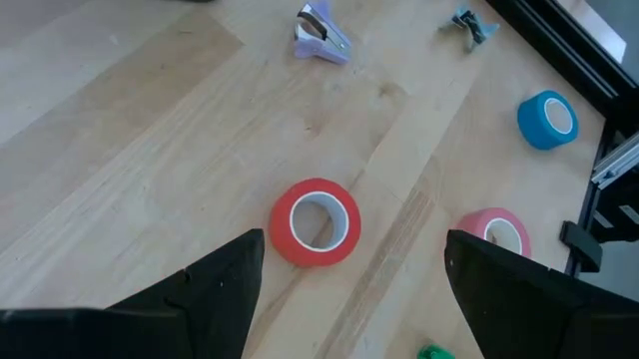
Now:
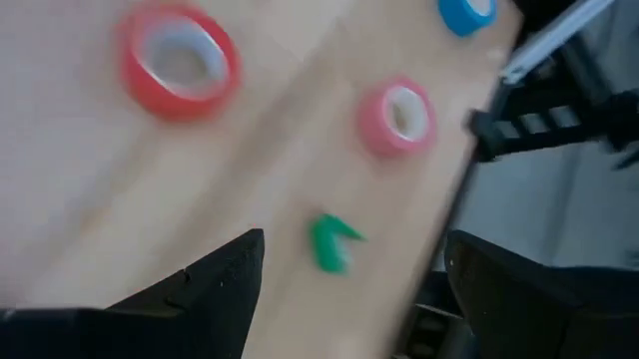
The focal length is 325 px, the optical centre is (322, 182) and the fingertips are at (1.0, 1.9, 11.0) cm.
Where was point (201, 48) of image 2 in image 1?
[331, 211]
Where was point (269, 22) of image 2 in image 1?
[376, 171]
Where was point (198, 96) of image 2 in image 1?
[326, 247]
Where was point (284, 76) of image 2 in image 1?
[391, 216]
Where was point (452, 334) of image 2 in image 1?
out of view
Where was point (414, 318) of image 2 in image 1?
out of view
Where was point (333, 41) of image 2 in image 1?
[428, 177]
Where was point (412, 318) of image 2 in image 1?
out of view
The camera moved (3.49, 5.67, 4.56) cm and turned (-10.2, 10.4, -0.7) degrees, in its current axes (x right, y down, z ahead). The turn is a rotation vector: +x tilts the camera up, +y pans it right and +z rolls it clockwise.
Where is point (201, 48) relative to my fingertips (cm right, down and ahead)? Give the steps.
Same point in image 1: (331, 211)
Lens distortion: small
With the camera's turn undone = (331, 211) rotated by (10.2, -10.4, 0.7) degrees = (271, 153)
Parallax in y = 153 - 48 = 105 px
Pixels from centre = 153 - 182 = -29 px
Depth = (focal length * move down - pixels from centre * move ahead) / parallax = (325 * 5.67 - (-29) * 4.56) / 105 = (1842.75 - (-132.24)) / 105 = 1974.99 / 105 = 18.8 cm
Right of the camera ≈ -7.1 cm
Down from the camera ≈ -7.9 cm
Offset = (right, down, depth) - fingertips = (-7.1, -7.9, 18.8) - (1.0, 1.9, 11.0) = (-8.1, -9.8, 7.8) cm
Would closing now pinch that exact spot? no
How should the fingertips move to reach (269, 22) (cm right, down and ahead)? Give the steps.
Same point in image 1: (376, 171)
Lens distortion: small
With the camera's turn undone = (376, 171) rotated by (10.2, -10.4, 0.7) degrees = (317, 113)
Parallax in y = 113 - 22 = 91 px
Pixels from centre = 113 - 182 = -69 px
Depth = (focal length * move down - pixels from centre * move ahead) / parallax = (325 * 5.67 - (-69) * 4.56) / 91 = (1842.75 - (-314.64)) / 91 = 2157.39 / 91 = 23.7 cm
Right of the camera = (x - centre x) * depth / focal length = (269 - 322) * 23.7 / 325 = -3.9 cm
Down from the camera = (y - centre y) * depth / focal length = (22 - 182) * 23.7 / 325 = -11.7 cm
Offset = (right, down, depth) - fingertips = (-3.9, -11.7, 23.7) - (1.0, 1.9, 11.0) = (-4.9, -13.6, 12.7) cm
Would closing now pinch that exact spot? no
